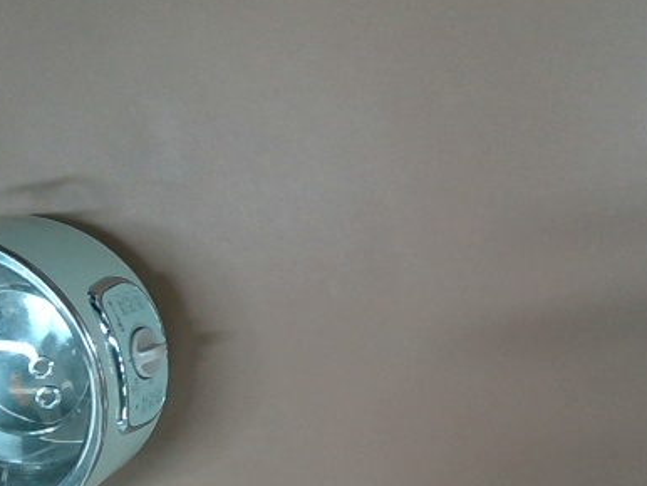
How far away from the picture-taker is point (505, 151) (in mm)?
556

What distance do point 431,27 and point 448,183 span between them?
0.428 ft

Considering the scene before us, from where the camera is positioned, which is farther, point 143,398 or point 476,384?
point 476,384

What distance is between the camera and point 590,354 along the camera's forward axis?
1.823ft

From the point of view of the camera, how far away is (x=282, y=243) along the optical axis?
591mm

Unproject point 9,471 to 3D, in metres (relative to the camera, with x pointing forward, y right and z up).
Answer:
(0.522, -0.243, -0.178)

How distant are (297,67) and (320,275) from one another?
0.179 m

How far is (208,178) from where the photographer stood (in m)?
0.596

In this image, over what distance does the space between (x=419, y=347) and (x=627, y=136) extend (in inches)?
10.17

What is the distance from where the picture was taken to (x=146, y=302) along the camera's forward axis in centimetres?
56.2

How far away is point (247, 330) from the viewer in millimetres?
601

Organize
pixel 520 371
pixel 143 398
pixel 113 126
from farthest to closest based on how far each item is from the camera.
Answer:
pixel 113 126
pixel 520 371
pixel 143 398

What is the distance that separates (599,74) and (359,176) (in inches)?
8.73

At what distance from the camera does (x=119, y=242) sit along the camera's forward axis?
61.2 cm

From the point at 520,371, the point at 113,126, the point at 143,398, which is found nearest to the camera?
the point at 143,398

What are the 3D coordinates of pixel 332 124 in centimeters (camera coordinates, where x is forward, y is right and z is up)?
(57.7, 0.9, 10.1)

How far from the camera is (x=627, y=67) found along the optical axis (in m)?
0.536

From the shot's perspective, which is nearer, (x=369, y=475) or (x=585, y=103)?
(x=585, y=103)

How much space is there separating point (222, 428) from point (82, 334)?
188 mm

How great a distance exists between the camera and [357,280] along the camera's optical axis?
583 mm

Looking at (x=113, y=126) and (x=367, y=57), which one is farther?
(x=113, y=126)

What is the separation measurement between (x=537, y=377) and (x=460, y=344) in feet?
0.254

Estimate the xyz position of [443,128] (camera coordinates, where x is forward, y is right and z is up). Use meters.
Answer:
(0.562, 0.104, 0.098)
